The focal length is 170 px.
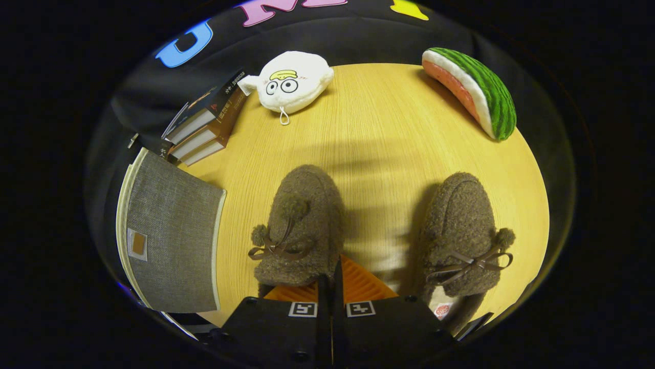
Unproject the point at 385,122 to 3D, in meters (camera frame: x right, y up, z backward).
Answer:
(0.086, 0.126, -0.239)

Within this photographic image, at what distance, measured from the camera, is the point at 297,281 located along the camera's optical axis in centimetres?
9.4

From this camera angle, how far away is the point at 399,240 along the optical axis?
6.82 inches

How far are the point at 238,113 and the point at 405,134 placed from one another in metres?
0.42

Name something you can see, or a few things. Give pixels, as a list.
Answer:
- storage box (171,235)

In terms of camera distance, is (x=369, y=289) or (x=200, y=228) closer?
(x=369, y=289)

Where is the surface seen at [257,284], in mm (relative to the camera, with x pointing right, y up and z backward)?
(-105, -151, -186)

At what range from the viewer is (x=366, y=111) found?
0.845 ft

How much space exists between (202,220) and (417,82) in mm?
520

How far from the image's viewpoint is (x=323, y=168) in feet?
0.76

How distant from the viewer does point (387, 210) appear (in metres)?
0.19

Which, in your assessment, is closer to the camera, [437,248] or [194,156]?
[437,248]

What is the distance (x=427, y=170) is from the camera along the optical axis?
0.19 meters

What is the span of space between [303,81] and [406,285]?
37.9cm

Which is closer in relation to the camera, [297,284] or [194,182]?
[297,284]

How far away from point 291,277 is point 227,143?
364 millimetres

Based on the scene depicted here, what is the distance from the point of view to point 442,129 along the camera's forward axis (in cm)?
20.9

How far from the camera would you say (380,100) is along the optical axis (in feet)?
0.86
